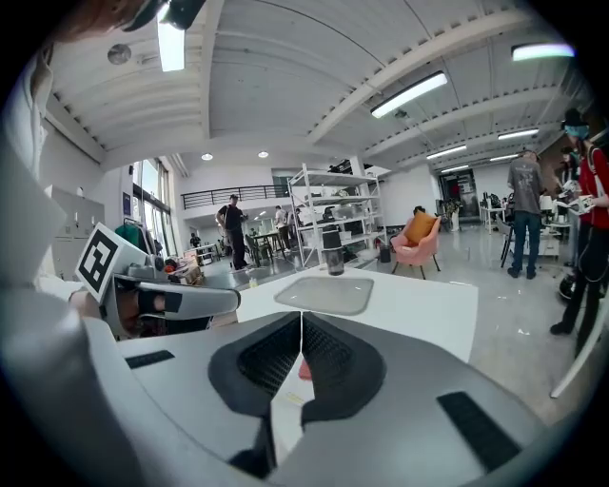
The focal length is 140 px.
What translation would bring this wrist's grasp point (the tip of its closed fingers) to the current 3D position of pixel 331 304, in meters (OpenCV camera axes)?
(0.100, 0.156, 0.334)

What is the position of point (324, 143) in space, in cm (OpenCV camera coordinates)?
(47.5, -222.9, 288.1)

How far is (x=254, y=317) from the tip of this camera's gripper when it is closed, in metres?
0.430

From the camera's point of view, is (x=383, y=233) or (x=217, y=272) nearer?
(x=383, y=233)

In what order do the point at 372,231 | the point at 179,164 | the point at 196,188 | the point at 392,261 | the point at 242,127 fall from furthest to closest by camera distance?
1. the point at 196,188
2. the point at 179,164
3. the point at 372,231
4. the point at 392,261
5. the point at 242,127

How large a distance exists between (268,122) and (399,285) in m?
2.869

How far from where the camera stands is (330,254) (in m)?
0.691

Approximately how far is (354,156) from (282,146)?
206.7 centimetres

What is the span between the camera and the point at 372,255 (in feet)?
9.366

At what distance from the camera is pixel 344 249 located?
2.686 meters

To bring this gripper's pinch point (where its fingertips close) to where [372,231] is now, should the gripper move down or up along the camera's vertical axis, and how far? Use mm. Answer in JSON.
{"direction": "up", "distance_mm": 269}

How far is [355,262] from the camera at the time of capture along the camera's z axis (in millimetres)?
2564

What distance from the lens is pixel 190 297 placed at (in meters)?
0.110

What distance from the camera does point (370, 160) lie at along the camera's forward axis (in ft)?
12.532

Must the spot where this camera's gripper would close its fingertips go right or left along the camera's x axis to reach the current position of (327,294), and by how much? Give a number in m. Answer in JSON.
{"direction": "right", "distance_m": 0.101}

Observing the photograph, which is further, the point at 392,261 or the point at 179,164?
the point at 179,164

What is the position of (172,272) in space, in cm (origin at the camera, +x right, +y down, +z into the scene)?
(-230.5, 55.9, 199.1)

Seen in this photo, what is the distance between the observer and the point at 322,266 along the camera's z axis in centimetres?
89.9

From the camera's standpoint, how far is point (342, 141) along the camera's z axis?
2978 mm

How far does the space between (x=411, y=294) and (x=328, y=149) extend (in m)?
3.439

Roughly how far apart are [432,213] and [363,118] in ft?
15.373

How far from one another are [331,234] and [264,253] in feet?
11.963

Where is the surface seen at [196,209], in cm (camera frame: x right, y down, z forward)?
(-542.1, -159.2, 624.3)

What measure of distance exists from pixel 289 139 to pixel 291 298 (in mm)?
2978

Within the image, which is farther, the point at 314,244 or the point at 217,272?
the point at 217,272

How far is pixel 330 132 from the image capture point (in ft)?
8.543

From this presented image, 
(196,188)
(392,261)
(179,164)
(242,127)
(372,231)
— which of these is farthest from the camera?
(196,188)
